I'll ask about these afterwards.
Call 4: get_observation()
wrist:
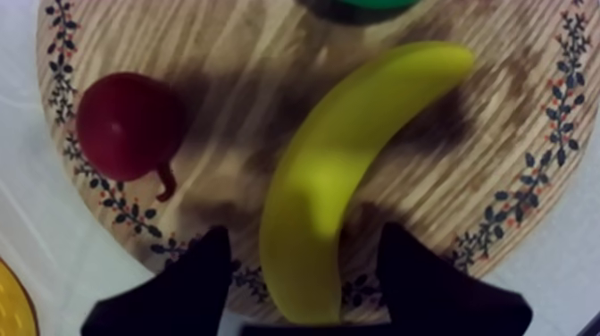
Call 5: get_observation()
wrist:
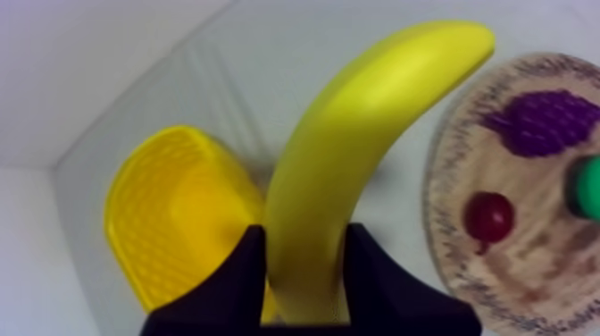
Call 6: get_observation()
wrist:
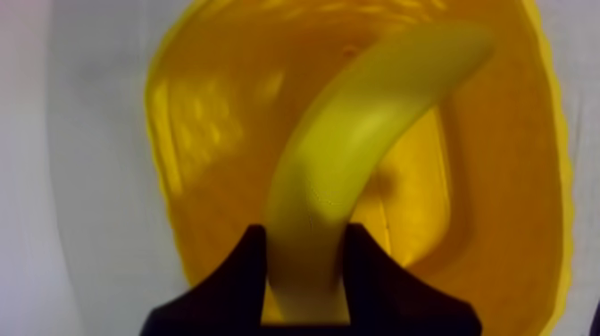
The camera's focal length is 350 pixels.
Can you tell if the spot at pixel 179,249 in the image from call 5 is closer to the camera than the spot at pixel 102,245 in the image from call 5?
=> yes
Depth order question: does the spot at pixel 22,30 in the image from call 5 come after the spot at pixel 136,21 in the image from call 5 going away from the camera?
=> no
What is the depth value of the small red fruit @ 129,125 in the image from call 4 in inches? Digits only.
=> 5.3
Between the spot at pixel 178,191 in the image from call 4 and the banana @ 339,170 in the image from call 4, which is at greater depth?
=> spot at pixel 178,191 in the image from call 4
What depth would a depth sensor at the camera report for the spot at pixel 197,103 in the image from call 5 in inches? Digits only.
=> 18.8
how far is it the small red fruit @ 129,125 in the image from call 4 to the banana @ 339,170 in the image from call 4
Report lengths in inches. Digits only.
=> 3.6
